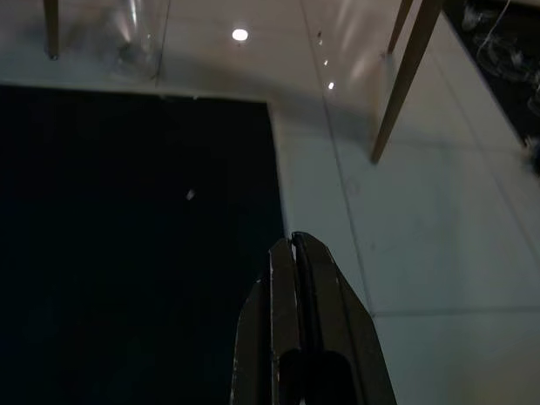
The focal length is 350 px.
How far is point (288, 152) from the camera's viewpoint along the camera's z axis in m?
1.023

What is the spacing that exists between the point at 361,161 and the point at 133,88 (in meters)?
0.716

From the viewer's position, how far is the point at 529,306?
0.904 m

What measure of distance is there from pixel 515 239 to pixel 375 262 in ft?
1.450

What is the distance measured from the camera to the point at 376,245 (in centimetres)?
91.8

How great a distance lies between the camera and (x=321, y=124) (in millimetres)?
1111

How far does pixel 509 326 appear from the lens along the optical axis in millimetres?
870

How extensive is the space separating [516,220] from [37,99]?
1.399 meters

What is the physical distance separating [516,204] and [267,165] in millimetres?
767

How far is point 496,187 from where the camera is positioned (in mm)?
1100

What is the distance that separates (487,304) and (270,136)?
2.351 ft

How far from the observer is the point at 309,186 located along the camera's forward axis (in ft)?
3.197

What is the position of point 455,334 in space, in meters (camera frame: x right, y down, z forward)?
(0.439, 0.312, 0.841)

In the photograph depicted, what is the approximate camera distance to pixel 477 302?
885mm

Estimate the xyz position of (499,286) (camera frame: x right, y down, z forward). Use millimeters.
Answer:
(591, 215, 917)

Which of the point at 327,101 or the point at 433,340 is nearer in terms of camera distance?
the point at 433,340

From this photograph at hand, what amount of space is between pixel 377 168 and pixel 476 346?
1.695 ft

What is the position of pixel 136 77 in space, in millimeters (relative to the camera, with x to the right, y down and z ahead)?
(-414, -386, 1081)

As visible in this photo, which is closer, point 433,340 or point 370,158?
point 433,340

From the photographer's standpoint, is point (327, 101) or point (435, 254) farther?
point (327, 101)

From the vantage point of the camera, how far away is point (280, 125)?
1073 millimetres
